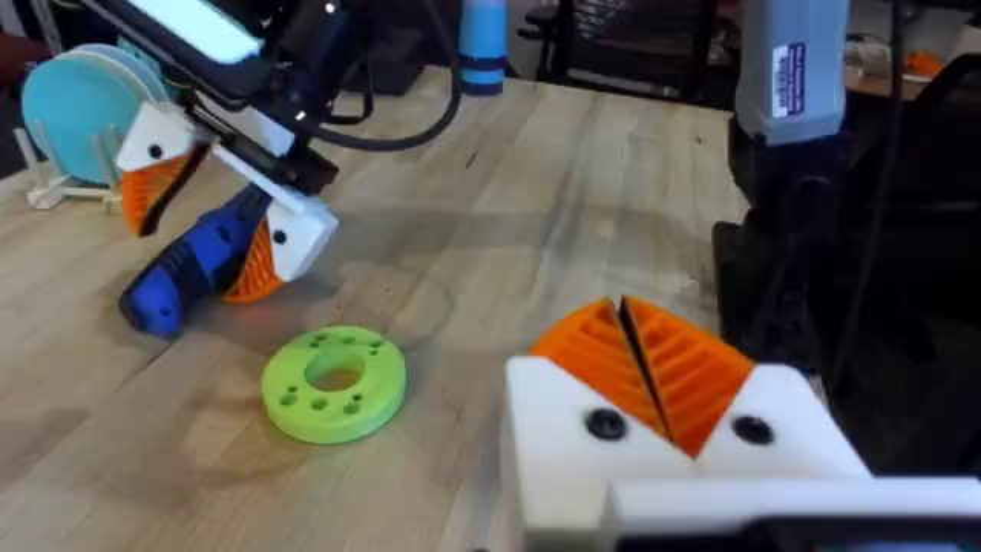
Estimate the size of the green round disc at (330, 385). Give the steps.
Real span ≈ 8.8 cm
Opposite edges: (261, 385), (405, 385)
Apparent span = 405 - 261 = 144 px
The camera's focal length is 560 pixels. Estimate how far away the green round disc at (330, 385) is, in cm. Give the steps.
Distance from the camera = focal length * real span / apparent span = 560 * 8.8 / 144 = 34.2 cm
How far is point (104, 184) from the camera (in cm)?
55.1
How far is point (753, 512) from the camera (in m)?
0.085
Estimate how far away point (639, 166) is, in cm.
68.9
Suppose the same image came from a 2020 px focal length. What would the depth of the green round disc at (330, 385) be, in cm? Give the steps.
Distance from the camera = focal length * real span / apparent span = 2020 * 8.8 / 144 = 123.4 cm
